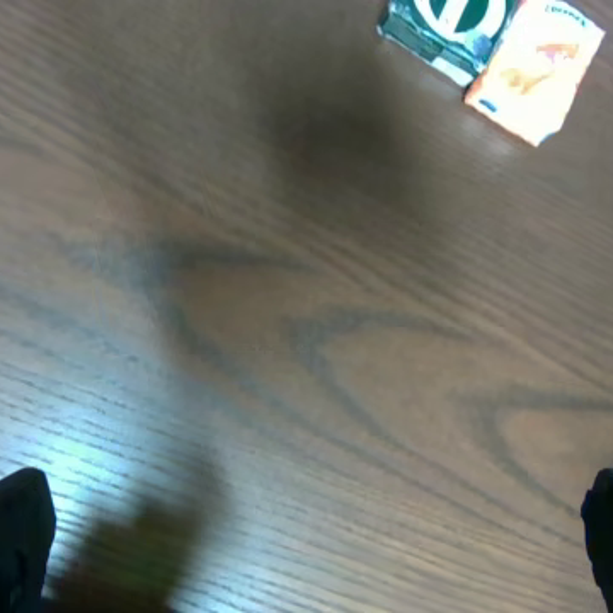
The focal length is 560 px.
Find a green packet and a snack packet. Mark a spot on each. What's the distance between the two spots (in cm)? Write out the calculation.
Green packet: at (448, 31), depth ≈ 29.2 cm
Snack packet: at (523, 91), depth ≈ 29.7 cm
Difference across the image ≈ 5.1 cm
Depth difference = 29.7 - 29.2 = 0.5 cm
Total distance = sqrt(difference across the image^2 + depth difference^2) = sqrt(5.1^2 + 0.5^2) = 5.1 cm
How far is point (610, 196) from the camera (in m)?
0.341
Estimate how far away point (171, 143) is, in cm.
27.5
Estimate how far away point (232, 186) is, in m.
0.282
